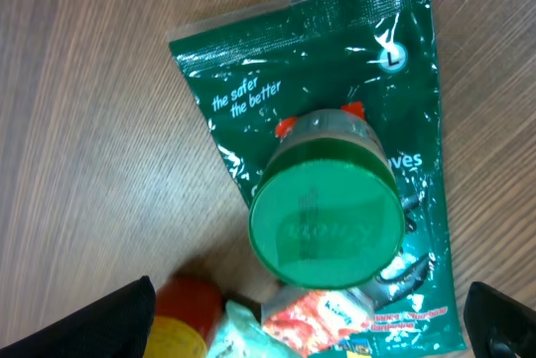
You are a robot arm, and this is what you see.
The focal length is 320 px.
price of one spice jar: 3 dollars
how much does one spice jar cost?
one spice jar costs 3 dollars.

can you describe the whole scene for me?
a few items sit on a brown wood-grain surface, seen from above. a green-lidded jar is in front of a dark green glove packet, with a pink-red wrapper, a pale teal wrapper and a red and yellow object near the bottom. dark gripper fingers poke in at the lower left and right.

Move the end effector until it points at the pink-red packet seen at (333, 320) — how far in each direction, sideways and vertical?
For the TCP to aim directly at the pink-red packet seen at (333, 320), the required in-plane correction is 0.016 meters right and 0.119 meters down.

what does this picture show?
it shows a gripper's view of a jar, a green packet and some small colourful items on a wood-grain surface.

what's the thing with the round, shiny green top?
a jar with a green lid

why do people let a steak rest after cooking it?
resting helps the meat hold on to its juices when it's cut.

